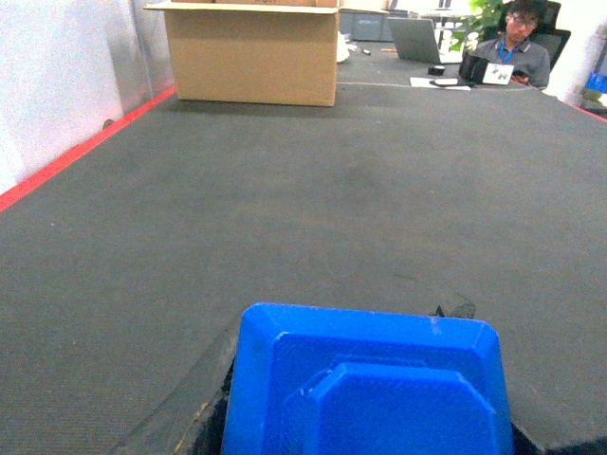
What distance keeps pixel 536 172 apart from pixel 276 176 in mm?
508

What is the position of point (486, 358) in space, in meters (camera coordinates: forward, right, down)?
(0.065, 0.029, 0.021)

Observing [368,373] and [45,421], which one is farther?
[45,421]

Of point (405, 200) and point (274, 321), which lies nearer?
point (274, 321)

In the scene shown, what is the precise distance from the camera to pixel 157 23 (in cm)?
120.4

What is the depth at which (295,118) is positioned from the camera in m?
1.002

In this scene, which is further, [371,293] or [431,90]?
[431,90]

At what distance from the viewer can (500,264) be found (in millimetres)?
479

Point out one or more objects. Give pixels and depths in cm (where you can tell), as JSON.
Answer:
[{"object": "red edge strip", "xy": [85, 142], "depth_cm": 85.0}, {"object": "cardboard box", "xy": [254, 52]}, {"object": "dark grey tabletop", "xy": [313, 209], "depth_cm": 58.9}]

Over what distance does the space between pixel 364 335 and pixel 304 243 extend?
444 millimetres

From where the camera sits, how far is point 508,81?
1.546 m

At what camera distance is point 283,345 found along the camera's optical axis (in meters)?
0.063

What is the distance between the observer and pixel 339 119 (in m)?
1.005

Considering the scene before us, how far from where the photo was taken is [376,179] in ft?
2.276

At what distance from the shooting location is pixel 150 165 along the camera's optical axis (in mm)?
722

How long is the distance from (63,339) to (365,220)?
15.47 inches

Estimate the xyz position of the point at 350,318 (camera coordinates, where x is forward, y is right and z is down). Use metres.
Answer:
(0.070, 0.007, 0.015)

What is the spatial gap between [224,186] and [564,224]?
0.539 meters
